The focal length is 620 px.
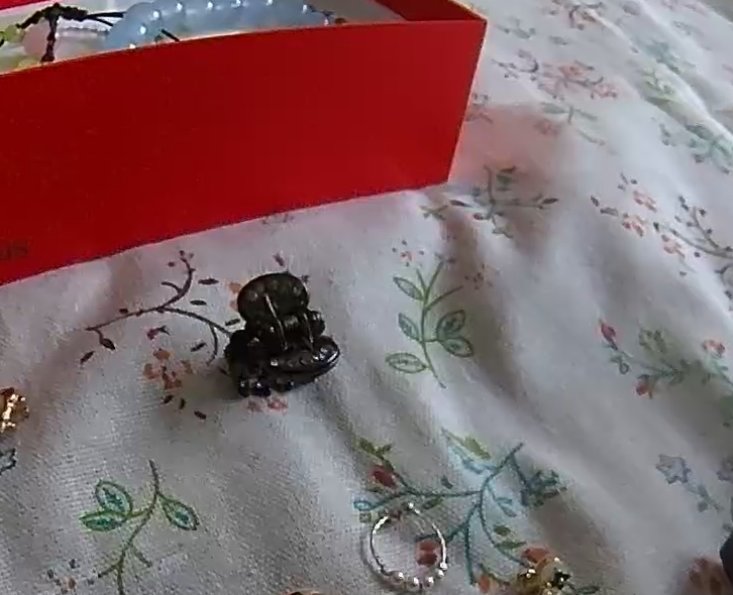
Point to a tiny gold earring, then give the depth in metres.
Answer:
[540, 585], 0.134 metres

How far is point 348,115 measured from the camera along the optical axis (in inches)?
7.97

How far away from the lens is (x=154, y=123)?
173 millimetres

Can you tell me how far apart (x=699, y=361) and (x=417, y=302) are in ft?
0.261

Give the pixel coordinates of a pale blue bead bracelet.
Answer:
(209, 9)

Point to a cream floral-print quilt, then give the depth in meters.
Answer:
[671, 118], 0.304 meters

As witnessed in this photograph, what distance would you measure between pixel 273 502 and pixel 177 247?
80 millimetres

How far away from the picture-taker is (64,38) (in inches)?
7.85

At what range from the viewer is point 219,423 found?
15.3cm

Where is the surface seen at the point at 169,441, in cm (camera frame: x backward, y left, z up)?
(-14.7, 4.1, -2.9)

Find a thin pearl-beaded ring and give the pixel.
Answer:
(409, 556)

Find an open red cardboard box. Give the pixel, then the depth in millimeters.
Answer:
(146, 156), 177 millimeters

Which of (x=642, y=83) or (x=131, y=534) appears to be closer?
(x=131, y=534)

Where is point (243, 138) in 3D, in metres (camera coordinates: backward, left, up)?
(-0.189, 0.031, 0.042)

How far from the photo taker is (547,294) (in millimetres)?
198

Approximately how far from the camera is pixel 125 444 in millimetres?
145

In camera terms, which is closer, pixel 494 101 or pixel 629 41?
pixel 494 101

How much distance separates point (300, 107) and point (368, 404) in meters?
0.082

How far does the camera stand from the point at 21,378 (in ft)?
0.503

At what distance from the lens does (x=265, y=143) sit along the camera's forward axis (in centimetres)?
19.4

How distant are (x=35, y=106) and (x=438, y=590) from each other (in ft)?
0.442

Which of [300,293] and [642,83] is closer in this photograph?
[300,293]
